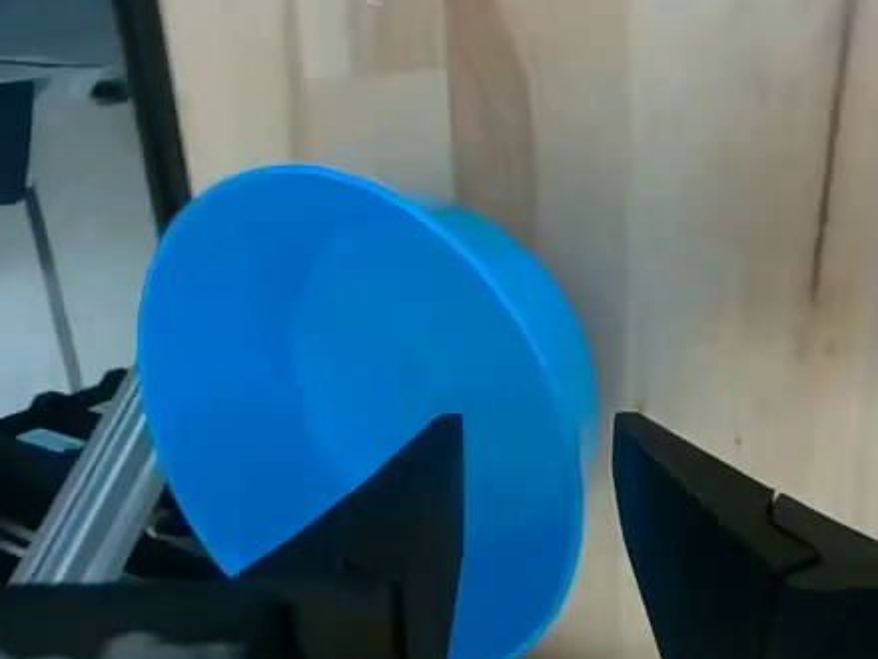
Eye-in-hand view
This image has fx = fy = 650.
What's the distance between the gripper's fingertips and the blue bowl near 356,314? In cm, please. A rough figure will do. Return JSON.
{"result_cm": 9}

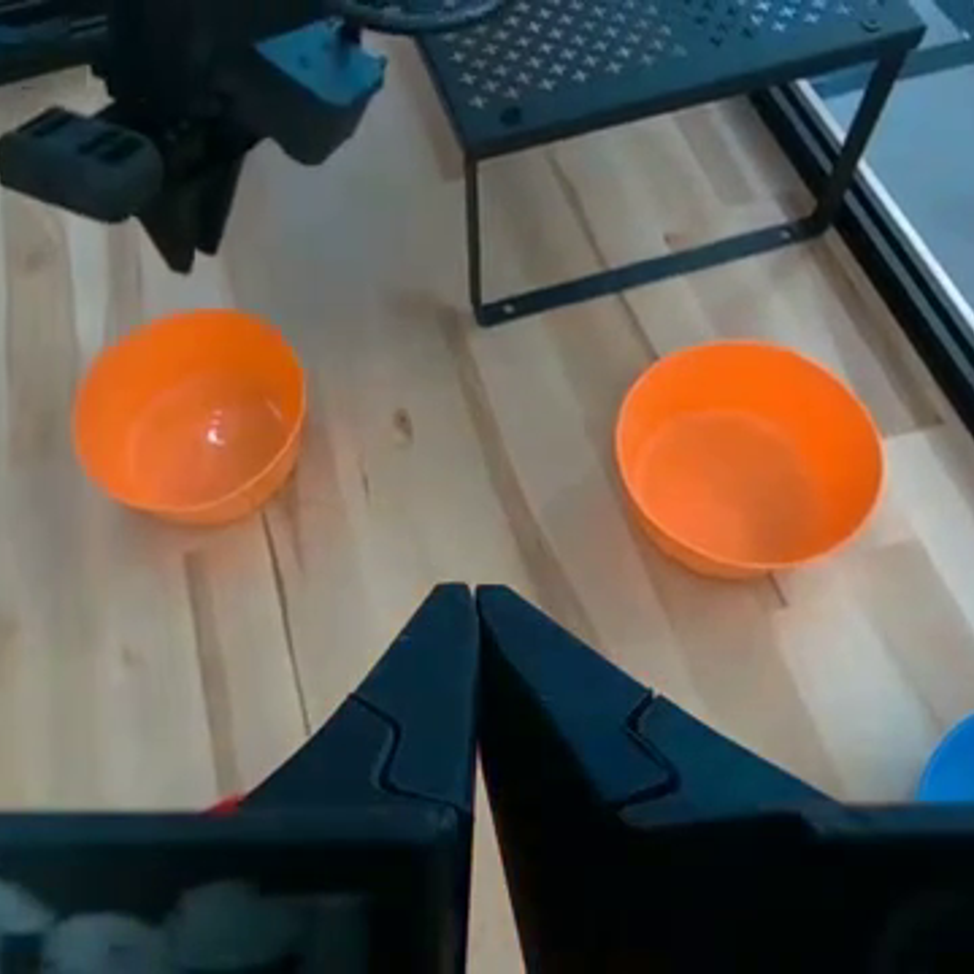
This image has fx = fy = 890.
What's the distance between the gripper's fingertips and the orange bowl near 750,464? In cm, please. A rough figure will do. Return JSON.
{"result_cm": 37}

